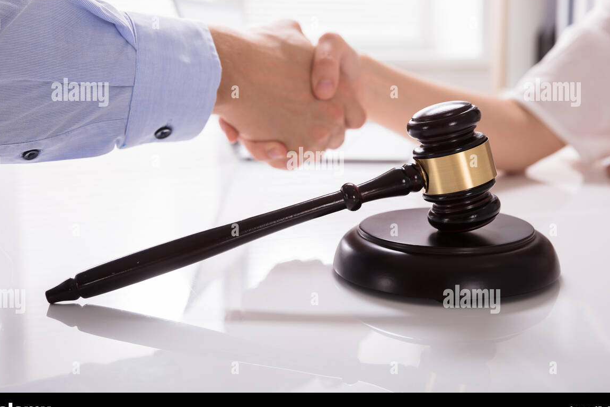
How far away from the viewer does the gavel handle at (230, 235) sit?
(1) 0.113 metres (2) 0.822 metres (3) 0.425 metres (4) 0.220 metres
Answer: (3)
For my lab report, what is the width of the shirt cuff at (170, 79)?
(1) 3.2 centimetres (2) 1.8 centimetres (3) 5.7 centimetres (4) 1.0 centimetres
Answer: (3)
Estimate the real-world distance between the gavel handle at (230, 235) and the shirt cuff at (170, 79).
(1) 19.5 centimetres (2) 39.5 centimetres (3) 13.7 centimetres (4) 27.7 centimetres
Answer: (1)
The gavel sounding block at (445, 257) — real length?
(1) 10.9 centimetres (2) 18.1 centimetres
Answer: (1)
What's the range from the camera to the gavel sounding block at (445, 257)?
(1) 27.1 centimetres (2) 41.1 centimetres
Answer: (2)
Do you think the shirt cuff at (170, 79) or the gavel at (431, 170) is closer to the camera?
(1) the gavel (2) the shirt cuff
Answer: (1)
